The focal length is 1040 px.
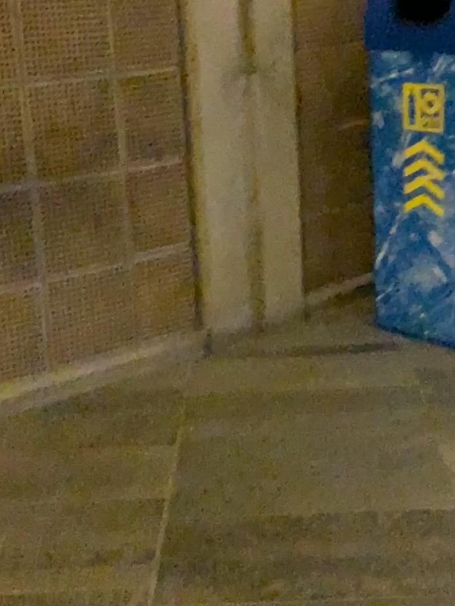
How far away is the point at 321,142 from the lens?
10.1ft

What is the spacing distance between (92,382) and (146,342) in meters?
0.19

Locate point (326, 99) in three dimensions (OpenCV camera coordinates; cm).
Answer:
(29, -61, 306)

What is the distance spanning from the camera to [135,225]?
279 centimetres

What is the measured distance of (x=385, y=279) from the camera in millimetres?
3022

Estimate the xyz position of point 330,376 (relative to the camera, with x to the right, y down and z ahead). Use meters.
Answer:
(0.27, 0.19, 2.79)

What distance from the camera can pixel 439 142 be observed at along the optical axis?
2.75 m

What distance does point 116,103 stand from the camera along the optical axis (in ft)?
8.73

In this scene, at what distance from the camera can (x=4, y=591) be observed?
1964mm

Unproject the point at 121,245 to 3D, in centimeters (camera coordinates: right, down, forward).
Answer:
(-28, -15, 278)

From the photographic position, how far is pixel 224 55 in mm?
2778

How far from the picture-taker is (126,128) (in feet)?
8.84

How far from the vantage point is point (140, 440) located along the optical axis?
2.49 meters
